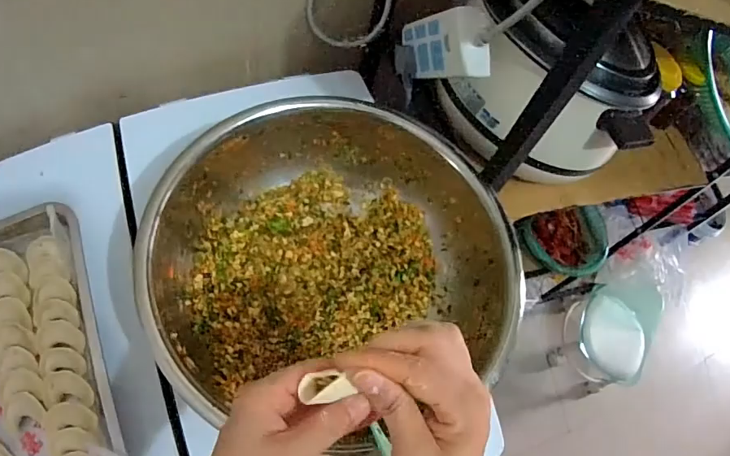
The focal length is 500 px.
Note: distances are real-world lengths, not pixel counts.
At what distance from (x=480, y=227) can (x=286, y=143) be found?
0.227 meters

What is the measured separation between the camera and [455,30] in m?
0.475

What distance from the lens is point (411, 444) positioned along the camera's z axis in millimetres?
247

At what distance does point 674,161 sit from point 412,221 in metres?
0.582

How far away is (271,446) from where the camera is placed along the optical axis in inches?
9.76

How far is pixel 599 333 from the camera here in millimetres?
1324

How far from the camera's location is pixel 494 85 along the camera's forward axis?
542 millimetres

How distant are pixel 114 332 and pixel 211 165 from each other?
0.205 m

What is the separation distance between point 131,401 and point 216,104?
38.4cm

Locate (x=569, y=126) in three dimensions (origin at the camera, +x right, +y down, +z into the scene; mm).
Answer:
(243, -129, 553)

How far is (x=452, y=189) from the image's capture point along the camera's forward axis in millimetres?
527

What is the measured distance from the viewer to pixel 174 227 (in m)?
0.447

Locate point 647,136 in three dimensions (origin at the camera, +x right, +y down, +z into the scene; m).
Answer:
(0.343, -0.128, 0.534)

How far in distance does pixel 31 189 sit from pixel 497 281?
1.826ft

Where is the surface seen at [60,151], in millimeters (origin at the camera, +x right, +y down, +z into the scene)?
(-379, -118, 553)

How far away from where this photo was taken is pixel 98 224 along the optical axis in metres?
0.524

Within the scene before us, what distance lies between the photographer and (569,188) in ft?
2.230
